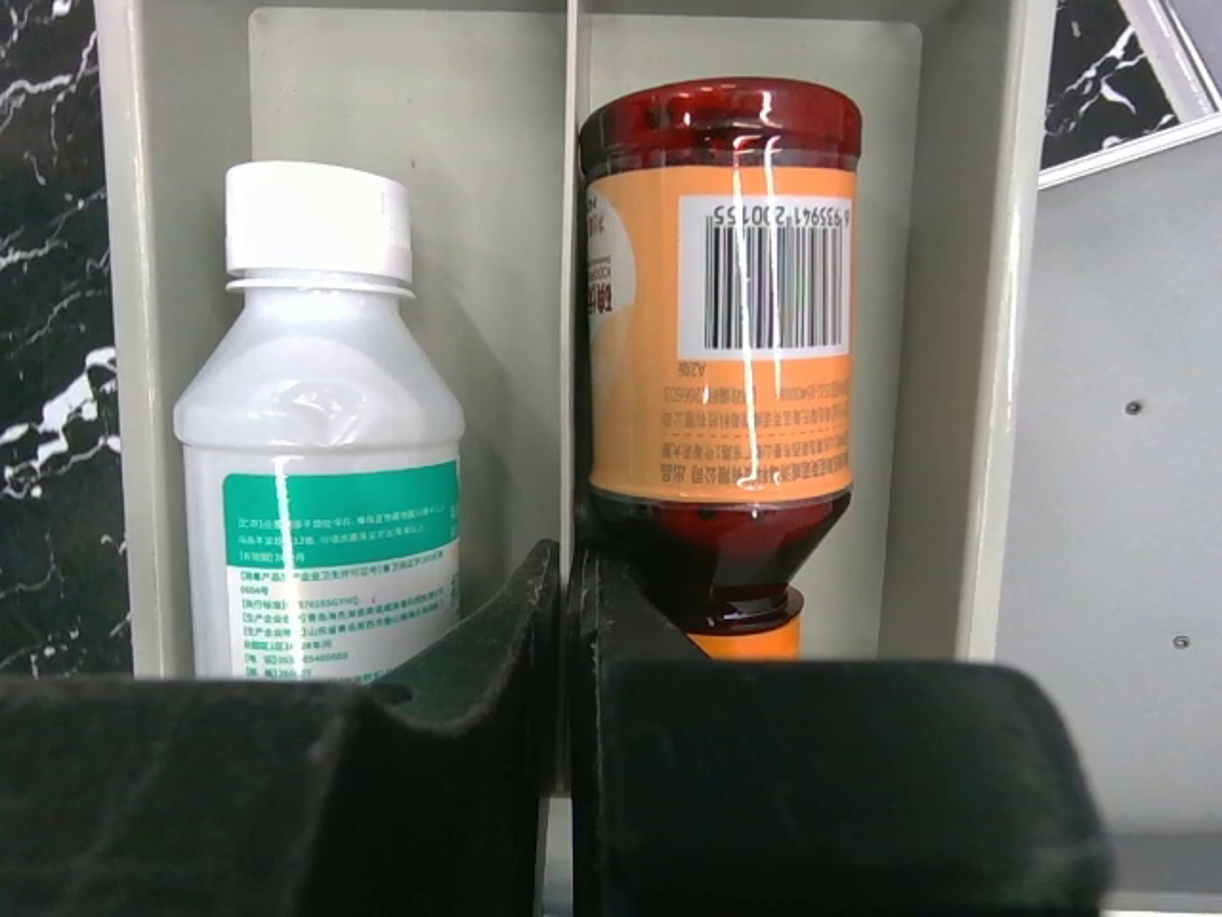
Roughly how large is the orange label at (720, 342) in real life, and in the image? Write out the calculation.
Actual span ≈ 4.7 cm
Edge pixels: (720, 169), (720, 501)
Span in pixels = 501 − 169 = 332 px
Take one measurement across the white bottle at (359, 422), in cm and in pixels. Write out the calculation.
Actual span ≈ 4.4 cm
Edge pixels: (174, 418), (462, 425)
Span in pixels = √((462 − 174)² + (425 − 418)²) = 288 px
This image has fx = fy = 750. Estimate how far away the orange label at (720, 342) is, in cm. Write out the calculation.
Depth = focal length × actual span / span in pixels = 750 × 4.7 / 332 = 10.6 cm
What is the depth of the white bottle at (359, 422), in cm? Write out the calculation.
Depth = focal length × actual span / span in pixels = 750 × 4.4 / 288 = 11.5 cm
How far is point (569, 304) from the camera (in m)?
0.12
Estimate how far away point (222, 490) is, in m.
0.11
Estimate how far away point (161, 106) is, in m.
0.12
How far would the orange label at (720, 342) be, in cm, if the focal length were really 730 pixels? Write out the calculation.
Depth = focal length × actual span / span in pixels = 730 × 4.7 / 332 = 10.3 cm
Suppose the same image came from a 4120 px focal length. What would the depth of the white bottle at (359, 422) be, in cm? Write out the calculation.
Depth = focal length × actual span / span in pixels = 4120 × 4.4 / 288 = 62.9 cm
